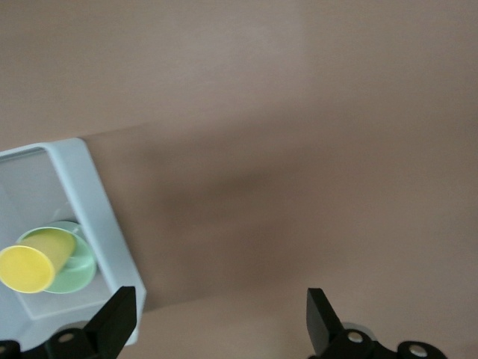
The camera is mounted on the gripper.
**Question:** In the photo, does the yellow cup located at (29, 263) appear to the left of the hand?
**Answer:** yep

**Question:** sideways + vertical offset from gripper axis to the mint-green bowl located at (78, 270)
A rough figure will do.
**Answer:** 26 centimeters left / 11 centimeters down

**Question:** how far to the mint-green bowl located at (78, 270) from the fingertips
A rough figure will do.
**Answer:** about 41 centimeters

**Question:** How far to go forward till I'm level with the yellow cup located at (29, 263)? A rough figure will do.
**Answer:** about 22 centimeters

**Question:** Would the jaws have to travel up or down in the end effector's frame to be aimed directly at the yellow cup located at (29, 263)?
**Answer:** down

